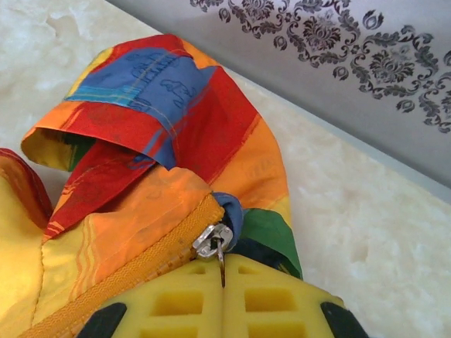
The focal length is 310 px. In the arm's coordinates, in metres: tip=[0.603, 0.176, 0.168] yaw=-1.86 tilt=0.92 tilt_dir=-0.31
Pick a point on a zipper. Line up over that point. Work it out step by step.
Zipper: at (162, 258)
Going straight down, the gripper lands at: (214, 292)
Error right in the image ≈ -0.019 m
Error up in the image ≈ 0.003 m
Image right, in the arm's axes = (cos(yaw), sin(yaw)) = (cos(-1.86), sin(-1.86)) = (-0.285, -0.958)
Image up, in the arm's axes = (-sin(yaw), cos(yaw)) = (0.958, -0.285)
Move = error right * image right + error up * image up = -0.019 * (-0.285, -0.958) + 0.003 * (0.958, -0.285) = (0.008, 0.017) m
Target = tip + move = (0.603, 0.176) + (0.008, 0.017) = (0.611, 0.193) m
Distance to move = sqrt(0.008^2 + 0.017^2) = 0.019 m
Lined up before moving (within 0.02 m)? 0.019 < 0.02, so yes
